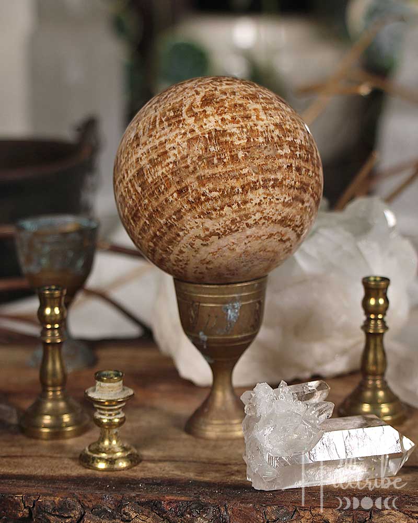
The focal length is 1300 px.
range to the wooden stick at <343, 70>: 85.2 cm
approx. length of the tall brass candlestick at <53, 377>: 7.2 cm
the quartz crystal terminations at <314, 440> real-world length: 7.3 cm
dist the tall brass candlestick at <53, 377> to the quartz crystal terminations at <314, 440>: 13.5 cm
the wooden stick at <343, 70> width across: 0.7 cm
